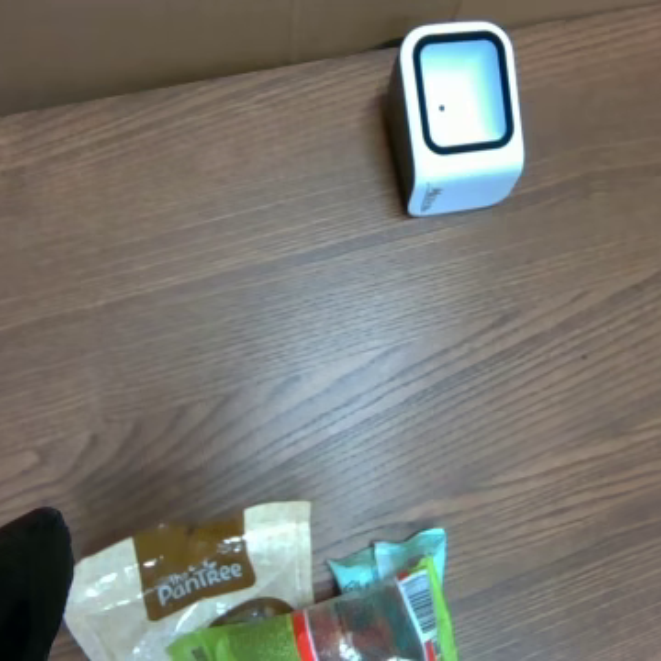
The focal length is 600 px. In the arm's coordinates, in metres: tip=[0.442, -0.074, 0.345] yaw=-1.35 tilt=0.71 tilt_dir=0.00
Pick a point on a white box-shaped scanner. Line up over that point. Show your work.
White box-shaped scanner: pixel (458, 112)
Spot straight below the gripper: (284, 489)
Gap right in the image ≈ 0.110 m
Gap up in the image ≈ 0.272 m
Image right, in the arm's axes = (cos(yaw), sin(yaw)) = (cos(-1.35), sin(-1.35)) = (0.219, -0.976)
Image up, in the arm's axes = (-sin(yaw), cos(yaw)) = (0.976, 0.219)
Move = gap right × image right + gap up × image up = 0.110 × (0.219, -0.976) + 0.272 × (0.976, 0.219) = (0.290, -0.048) m
Target = tip + move = (0.442, -0.074) + (0.290, -0.048) = (0.732, -0.122) m
Length of the move = √(0.290² + (-0.048)²) = 0.294 m
Lined up before moving (within 0.02 m)? 0.294 ≥ 0.02, so no
